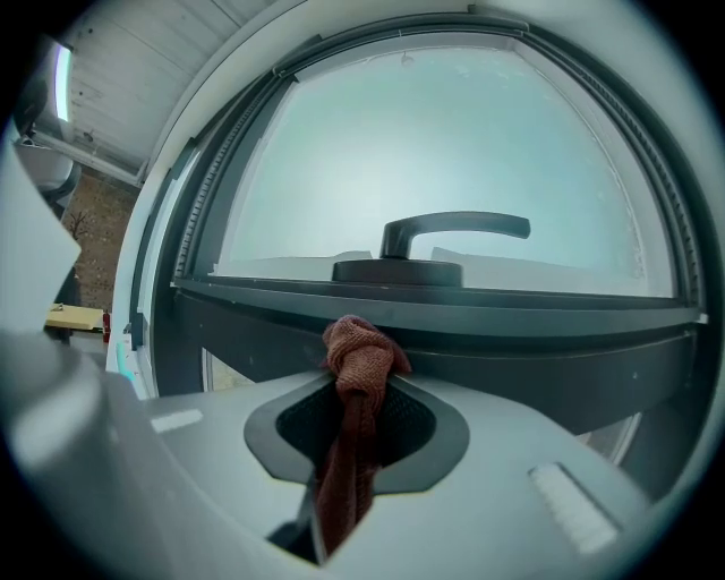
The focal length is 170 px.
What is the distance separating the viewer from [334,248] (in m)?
0.208

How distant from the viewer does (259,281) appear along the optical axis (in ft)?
0.526

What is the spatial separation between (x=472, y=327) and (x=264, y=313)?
0.493 feet

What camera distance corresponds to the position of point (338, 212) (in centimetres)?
21.6

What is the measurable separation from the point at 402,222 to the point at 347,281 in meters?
0.072

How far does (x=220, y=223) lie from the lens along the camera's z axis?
11.94 inches

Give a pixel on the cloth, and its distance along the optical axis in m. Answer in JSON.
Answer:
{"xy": [360, 361], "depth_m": 0.085}

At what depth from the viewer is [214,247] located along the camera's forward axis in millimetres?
299

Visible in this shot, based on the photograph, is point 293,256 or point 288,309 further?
point 293,256

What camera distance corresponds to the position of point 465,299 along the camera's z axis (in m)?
0.097

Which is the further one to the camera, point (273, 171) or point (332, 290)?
point (273, 171)

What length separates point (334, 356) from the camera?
90mm

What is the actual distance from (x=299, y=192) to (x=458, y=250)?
0.817ft

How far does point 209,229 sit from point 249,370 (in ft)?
1.071

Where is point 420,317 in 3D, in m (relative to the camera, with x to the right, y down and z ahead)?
(0.032, 0.017, 0.091)

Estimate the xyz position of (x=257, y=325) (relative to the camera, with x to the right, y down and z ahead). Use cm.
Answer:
(-9.8, 3.7, 14.2)

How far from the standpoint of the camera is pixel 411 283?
0.129 m

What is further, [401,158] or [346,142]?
[346,142]
